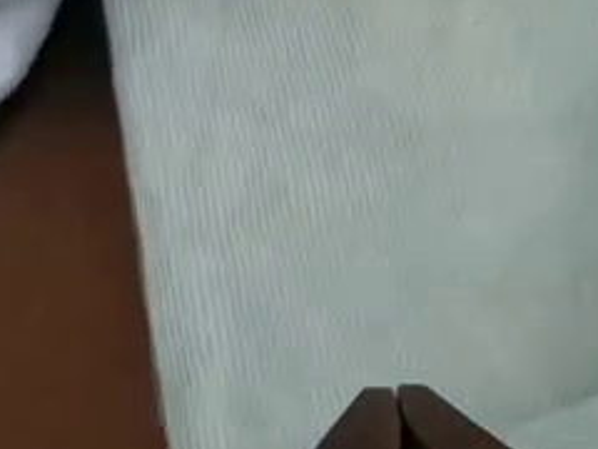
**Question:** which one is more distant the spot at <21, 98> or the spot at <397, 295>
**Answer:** spot at <21, 98>

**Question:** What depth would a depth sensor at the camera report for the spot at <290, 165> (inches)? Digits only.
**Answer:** 7.7

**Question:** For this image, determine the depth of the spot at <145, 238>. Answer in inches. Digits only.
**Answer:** 7.7

